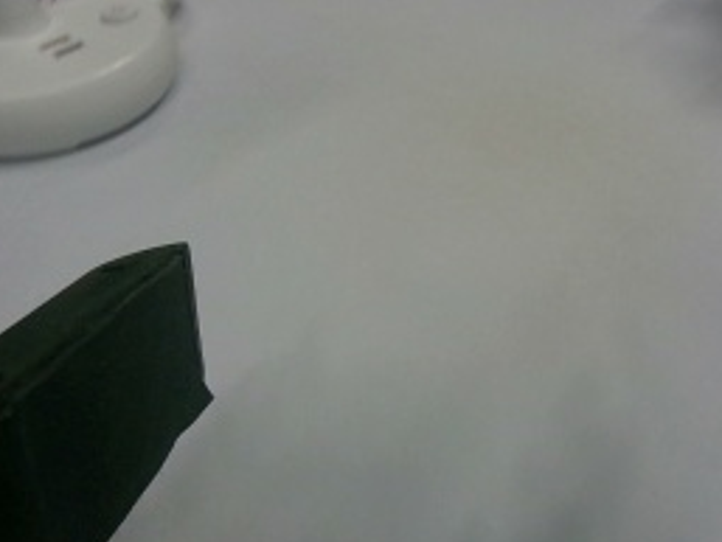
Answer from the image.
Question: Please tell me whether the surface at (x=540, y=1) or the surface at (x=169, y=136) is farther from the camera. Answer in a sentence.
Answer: Of the surface at (x=540, y=1) and the surface at (x=169, y=136), the more remote from the camera is the surface at (x=540, y=1).

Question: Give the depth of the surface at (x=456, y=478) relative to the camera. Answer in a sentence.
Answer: Judging by eye, the surface at (x=456, y=478) is 167 mm from the camera.

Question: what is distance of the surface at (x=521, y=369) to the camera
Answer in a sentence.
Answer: The surface at (x=521, y=369) sits 189 mm from the camera.

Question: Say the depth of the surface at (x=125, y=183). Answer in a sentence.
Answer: The camera is separated from the surface at (x=125, y=183) by 252 mm.

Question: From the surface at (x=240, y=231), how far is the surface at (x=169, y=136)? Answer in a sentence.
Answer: Measured point to point, the surface at (x=240, y=231) and the surface at (x=169, y=136) are 71 mm apart.

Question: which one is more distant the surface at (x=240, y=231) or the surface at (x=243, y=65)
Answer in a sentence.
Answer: Looking at the surface at (x=240, y=231) and the surface at (x=243, y=65), the one further back is the surface at (x=243, y=65).

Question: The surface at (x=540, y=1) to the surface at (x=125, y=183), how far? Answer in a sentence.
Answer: The direct distance between the surface at (x=540, y=1) and the surface at (x=125, y=183) works out to 276 mm.

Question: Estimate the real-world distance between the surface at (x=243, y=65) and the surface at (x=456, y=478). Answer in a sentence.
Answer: In the real scene, the surface at (x=243, y=65) and the surface at (x=456, y=478) are separated by 234 mm, point to point.

